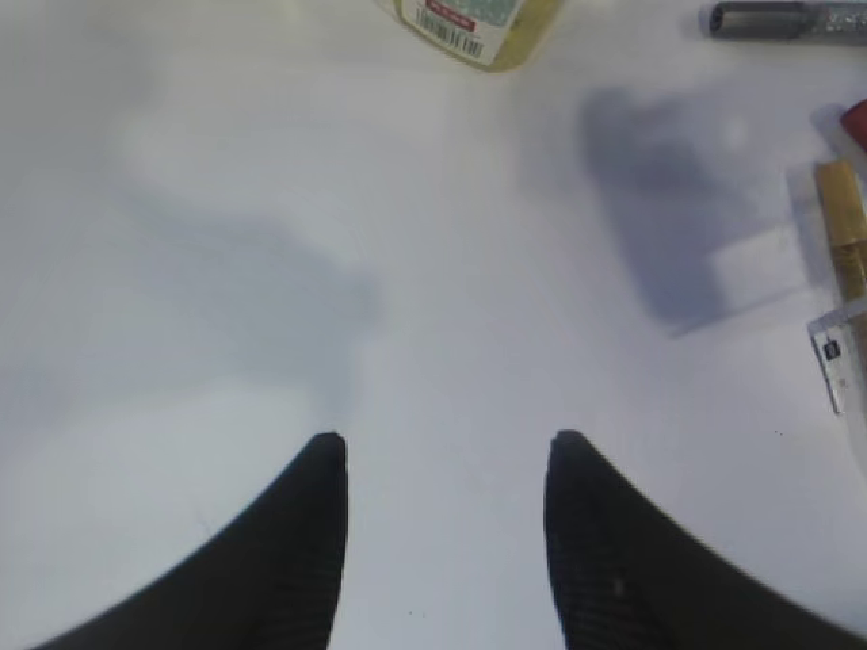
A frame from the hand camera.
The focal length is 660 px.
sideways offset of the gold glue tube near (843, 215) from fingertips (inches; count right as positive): 6
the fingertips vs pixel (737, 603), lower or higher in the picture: higher
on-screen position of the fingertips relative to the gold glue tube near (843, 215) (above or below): below
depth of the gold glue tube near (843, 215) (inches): 10
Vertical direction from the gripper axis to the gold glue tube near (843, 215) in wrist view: up
